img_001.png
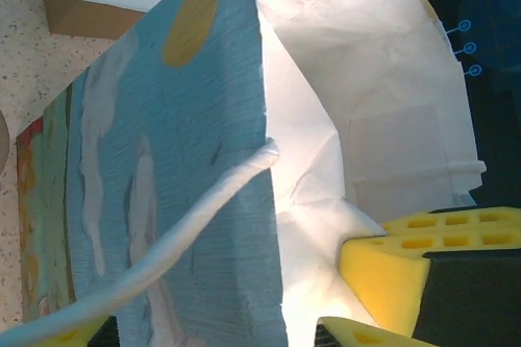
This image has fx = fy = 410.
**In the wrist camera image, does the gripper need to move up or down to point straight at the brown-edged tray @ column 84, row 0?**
Up.

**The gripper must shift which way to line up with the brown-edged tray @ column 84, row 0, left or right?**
Left.

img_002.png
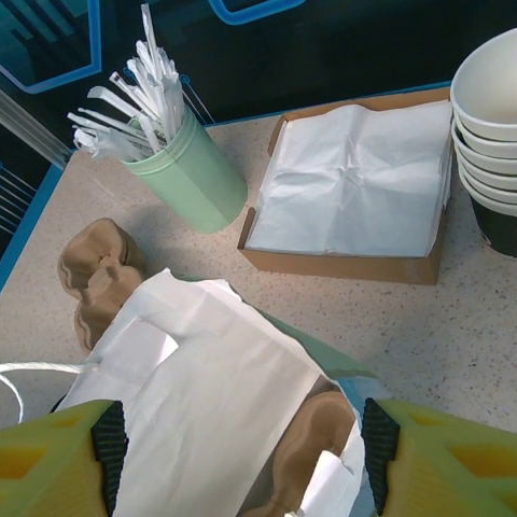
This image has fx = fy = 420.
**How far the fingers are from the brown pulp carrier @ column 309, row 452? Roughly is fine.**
Approx. 301 millimeters.

